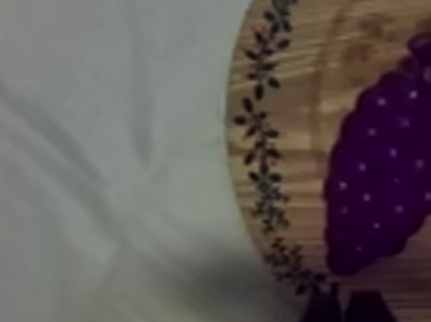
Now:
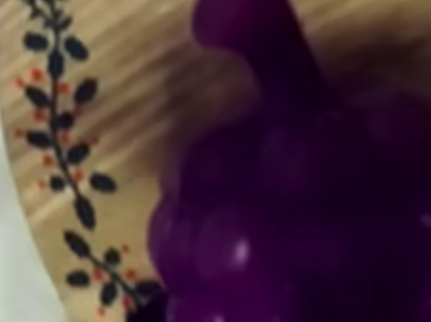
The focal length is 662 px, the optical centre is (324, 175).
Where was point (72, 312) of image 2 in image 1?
[229, 133]
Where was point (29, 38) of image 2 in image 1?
[267, 13]
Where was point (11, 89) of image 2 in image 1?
[248, 30]
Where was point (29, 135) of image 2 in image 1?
[248, 51]
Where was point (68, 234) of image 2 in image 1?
[246, 98]
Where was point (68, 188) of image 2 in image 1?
[256, 79]
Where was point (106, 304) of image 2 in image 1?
[248, 134]
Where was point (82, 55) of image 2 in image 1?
[288, 29]
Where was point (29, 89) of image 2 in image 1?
[257, 33]
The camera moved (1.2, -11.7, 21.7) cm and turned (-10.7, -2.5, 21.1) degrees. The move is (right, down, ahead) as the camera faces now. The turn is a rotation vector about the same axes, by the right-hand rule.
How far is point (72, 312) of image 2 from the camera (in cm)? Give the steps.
In image 1: (229, 133)
Lens distortion: too large to triangulate
Depth by eye ≈ 17.6 cm
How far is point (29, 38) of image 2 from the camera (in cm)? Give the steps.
In image 1: (267, 13)
Lens distortion: too large to triangulate
Depth by eye ≈ 15.8 cm
